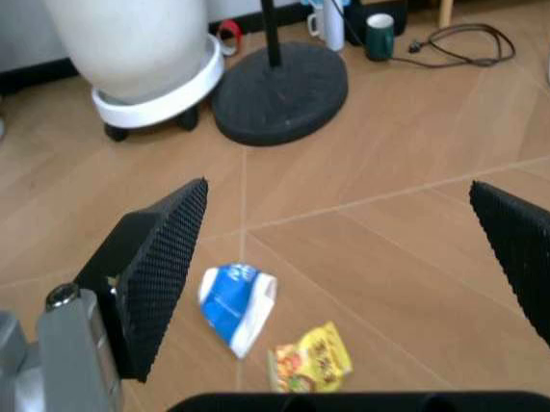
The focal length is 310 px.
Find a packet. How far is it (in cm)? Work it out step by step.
Location: (234, 305)
Opposite edges: (199, 289), (265, 321)
Size in pixels = sqrt((265 - 199)^2 + (321 - 289)^2) = 73 px
Actual size: about 11.3 cm
Distance from the camera = focal length * actual size / size in pixels = 310 * 11.3 / 73 = 48.0 cm
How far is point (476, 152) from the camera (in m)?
0.69
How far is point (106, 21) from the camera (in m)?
0.68
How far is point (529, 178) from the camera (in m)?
0.62
